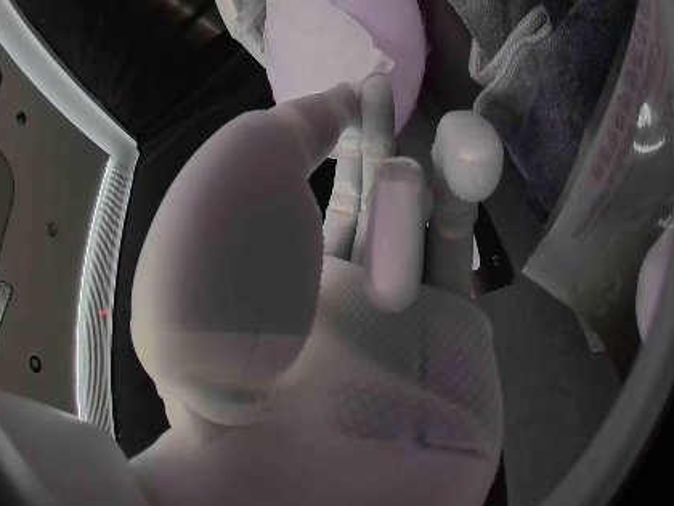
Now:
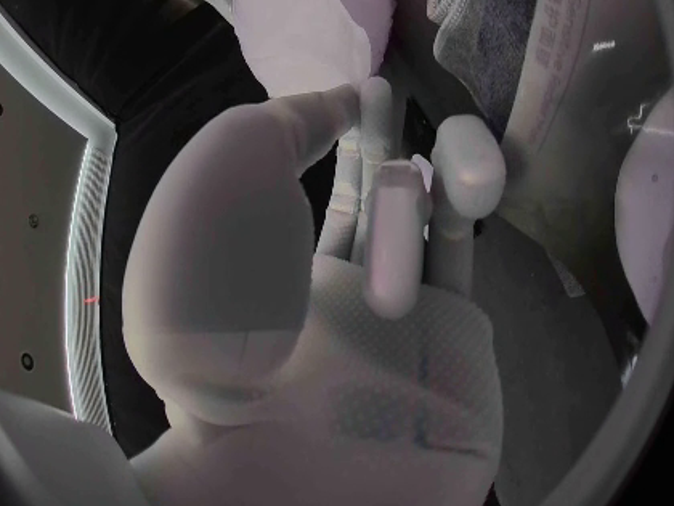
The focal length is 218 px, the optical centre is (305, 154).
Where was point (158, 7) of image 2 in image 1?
[182, 32]
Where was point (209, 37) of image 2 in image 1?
[232, 63]
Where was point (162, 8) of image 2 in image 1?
[187, 33]
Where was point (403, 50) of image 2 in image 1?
[437, 97]
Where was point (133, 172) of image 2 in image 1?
[154, 192]
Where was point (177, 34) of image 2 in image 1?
[201, 59]
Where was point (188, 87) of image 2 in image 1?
[211, 112]
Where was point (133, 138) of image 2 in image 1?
[155, 158]
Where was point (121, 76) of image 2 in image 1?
[144, 96]
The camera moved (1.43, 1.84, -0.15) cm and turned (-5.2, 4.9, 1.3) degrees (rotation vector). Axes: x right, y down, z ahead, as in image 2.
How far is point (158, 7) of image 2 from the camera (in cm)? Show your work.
Same point in image 1: (182, 32)
Lens distortion: too large to triangulate
Estimated depth ≈ 86.8 cm
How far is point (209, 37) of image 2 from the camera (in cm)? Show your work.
Same point in image 1: (232, 63)
Lens distortion: too large to triangulate
Estimated depth ≈ 108.1 cm
